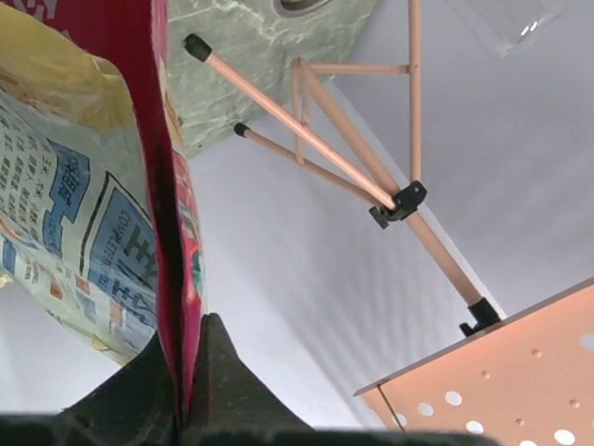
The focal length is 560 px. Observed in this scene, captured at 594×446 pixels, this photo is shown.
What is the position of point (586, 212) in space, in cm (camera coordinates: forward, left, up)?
(75.6, -36.3, 1.2)

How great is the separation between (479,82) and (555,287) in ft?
1.096

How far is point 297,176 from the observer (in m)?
0.987

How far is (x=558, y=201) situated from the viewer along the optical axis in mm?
783

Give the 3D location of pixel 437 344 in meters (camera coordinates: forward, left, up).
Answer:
(0.967, -0.232, -0.206)

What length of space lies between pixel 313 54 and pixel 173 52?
1.048ft

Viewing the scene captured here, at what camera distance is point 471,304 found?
69.6cm

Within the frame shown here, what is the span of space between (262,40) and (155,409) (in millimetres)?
672

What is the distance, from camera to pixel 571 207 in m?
0.771

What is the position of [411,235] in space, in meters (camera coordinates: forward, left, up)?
(1.006, -0.195, -0.024)

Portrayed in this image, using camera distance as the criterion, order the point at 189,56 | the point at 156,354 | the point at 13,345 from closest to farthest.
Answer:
the point at 156,354
the point at 189,56
the point at 13,345

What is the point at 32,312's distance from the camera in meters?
0.833

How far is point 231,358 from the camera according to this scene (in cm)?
10.4

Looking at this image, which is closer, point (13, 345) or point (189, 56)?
point (189, 56)

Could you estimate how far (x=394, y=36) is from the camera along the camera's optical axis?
861 mm

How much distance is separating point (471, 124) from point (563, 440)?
423mm

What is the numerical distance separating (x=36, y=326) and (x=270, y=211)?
42.7 cm

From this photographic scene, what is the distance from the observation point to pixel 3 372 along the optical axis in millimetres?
801

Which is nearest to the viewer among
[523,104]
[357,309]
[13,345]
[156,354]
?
[156,354]

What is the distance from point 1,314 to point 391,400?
1.975 feet

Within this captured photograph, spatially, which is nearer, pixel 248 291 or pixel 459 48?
pixel 459 48

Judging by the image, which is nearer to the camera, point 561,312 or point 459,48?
point 561,312

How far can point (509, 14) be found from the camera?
50.1 centimetres
